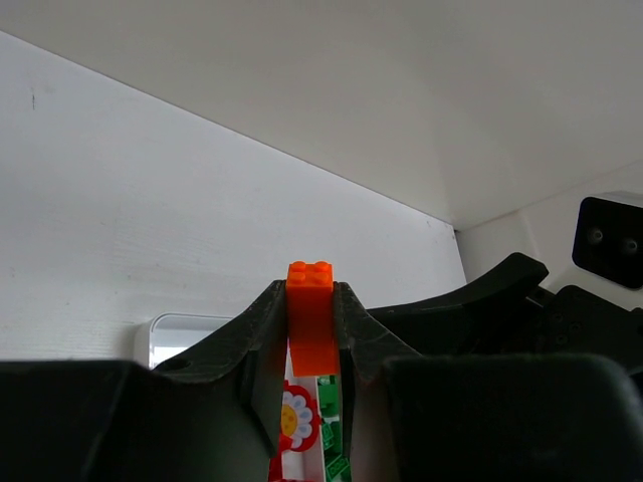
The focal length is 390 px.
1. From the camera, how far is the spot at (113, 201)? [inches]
15.3 in, roughly.
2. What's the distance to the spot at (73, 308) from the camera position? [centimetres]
Depth: 33.3 cm.
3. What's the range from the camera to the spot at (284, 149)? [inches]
The camera is 23.1 in from the spot at (284, 149).
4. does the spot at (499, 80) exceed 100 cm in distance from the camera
no
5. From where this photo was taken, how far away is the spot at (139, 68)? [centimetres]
42.6 cm.
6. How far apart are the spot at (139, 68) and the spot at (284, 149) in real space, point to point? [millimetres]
Straight line: 221 mm.
